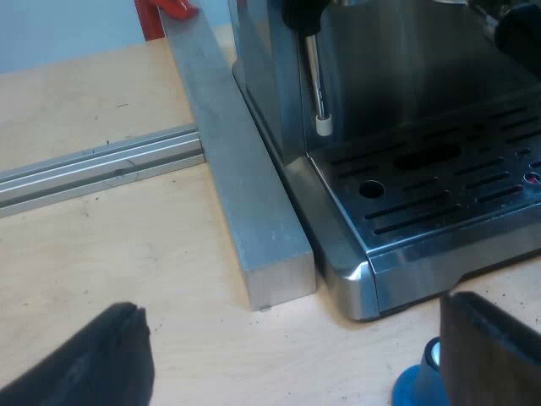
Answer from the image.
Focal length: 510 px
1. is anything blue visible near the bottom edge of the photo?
Yes, a round blue base
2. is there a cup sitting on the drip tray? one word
No
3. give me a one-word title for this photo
Espresso
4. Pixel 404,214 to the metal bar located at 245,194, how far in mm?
123 mm
